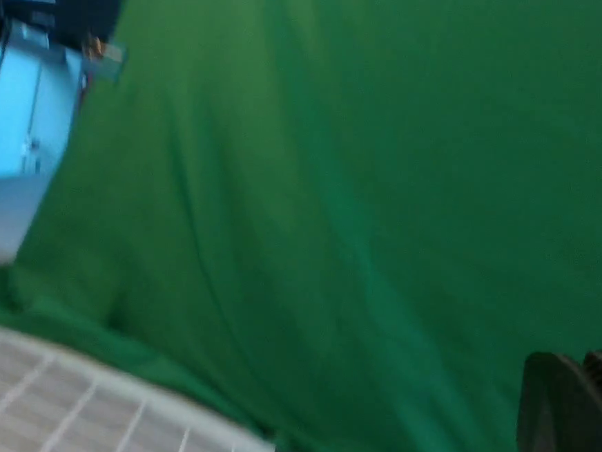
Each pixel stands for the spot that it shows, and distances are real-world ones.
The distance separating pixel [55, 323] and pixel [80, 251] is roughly 8.0 centimeters.
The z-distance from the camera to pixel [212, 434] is 61.2 centimeters.
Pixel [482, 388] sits 67.8 centimeters from the camera.
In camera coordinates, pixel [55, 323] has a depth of 62.1 centimeters.
